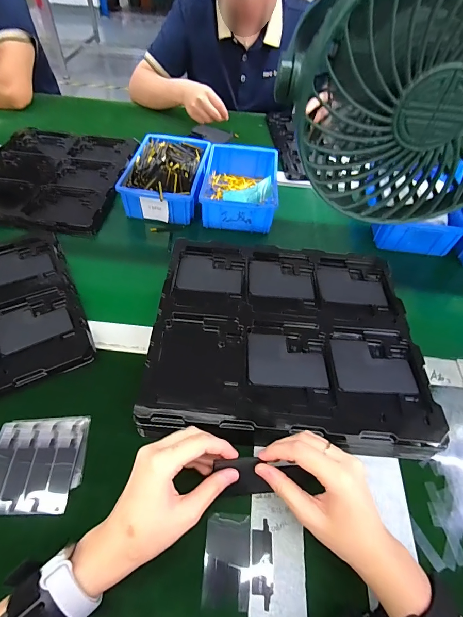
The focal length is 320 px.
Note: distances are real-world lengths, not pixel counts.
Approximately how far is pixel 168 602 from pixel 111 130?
100.8 cm

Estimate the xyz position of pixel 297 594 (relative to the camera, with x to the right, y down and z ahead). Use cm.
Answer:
(5.9, 25.7, 28.8)

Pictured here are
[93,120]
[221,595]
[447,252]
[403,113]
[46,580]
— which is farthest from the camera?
[93,120]

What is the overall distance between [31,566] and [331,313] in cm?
39.3

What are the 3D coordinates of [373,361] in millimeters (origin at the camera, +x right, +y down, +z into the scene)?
(168, 64, 393)

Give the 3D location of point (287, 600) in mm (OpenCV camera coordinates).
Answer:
(50, 260, 285)

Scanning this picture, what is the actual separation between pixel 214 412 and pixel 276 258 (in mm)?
256

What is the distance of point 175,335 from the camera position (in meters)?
0.392

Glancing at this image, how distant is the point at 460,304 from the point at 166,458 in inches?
25.23

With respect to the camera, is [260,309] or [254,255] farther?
[254,255]

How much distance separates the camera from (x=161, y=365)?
1.202ft

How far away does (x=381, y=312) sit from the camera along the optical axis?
0.439m

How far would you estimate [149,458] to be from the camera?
26.4cm

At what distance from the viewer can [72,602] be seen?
23.0cm

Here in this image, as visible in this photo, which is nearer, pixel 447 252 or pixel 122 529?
pixel 122 529

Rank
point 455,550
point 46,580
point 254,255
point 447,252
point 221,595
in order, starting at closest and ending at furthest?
point 46,580 → point 221,595 → point 455,550 → point 254,255 → point 447,252

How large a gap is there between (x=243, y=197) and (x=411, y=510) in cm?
53.8

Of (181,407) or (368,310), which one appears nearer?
(181,407)

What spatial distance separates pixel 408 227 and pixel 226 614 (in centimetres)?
58.2

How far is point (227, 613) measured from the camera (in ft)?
0.899

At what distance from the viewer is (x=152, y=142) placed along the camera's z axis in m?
0.656

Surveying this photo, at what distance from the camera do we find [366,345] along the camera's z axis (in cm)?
40.6

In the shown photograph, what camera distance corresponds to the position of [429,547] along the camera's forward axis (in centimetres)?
31.9
